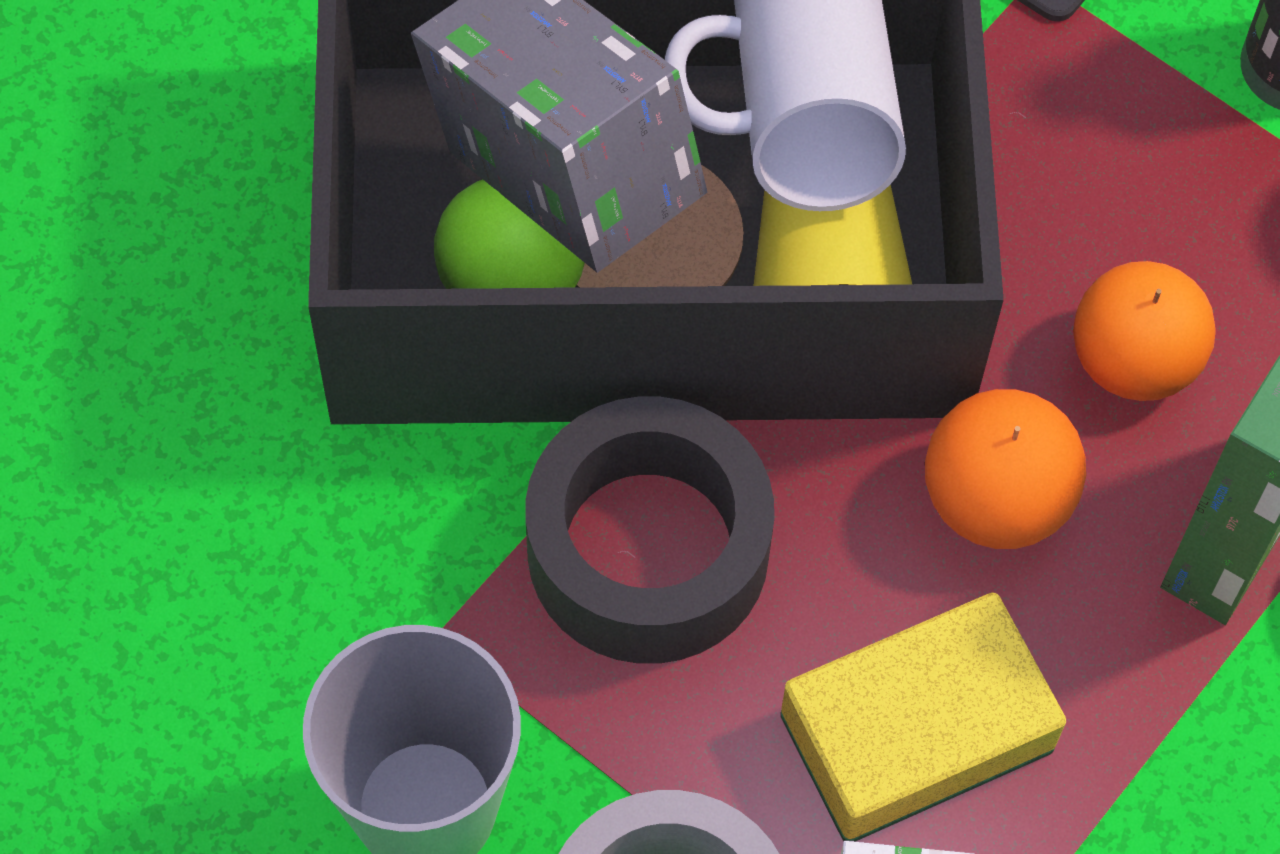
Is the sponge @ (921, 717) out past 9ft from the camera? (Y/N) N
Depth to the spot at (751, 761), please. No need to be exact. 4ft or so.
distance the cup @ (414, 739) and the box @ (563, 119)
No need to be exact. 1ft
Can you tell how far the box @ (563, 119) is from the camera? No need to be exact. Somewhere near 4ft.
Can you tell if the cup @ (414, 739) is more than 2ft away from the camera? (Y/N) Y
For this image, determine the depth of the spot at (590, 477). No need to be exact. I'd estimate 4ft.
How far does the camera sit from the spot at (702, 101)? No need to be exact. Around 5ft.
